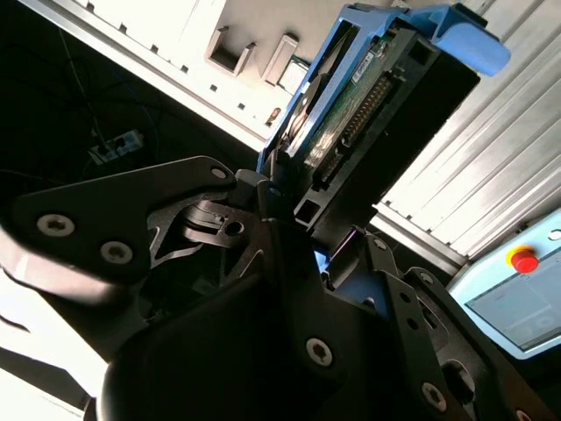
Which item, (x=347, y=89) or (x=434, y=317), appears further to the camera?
(x=347, y=89)

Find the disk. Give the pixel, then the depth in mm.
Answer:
(351, 123), 123 mm

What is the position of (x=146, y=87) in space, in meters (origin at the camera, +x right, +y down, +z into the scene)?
(-0.483, -0.442, 1.255)

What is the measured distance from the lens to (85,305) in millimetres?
67

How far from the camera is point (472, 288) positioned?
1.665 ft

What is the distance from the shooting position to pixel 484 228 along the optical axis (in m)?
0.495

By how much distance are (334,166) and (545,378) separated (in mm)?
2412

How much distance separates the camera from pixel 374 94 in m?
0.116

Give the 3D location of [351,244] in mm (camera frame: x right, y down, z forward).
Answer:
(28, 14, 134)

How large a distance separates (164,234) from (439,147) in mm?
423

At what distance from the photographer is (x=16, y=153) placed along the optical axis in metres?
1.419

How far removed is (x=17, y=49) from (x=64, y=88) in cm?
18.5

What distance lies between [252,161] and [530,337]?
1048 millimetres

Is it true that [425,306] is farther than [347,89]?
No

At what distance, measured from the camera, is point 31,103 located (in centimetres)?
131.4

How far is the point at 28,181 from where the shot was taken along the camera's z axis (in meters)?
1.443

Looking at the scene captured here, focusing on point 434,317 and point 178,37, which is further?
point 178,37

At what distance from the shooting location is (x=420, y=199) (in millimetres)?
479
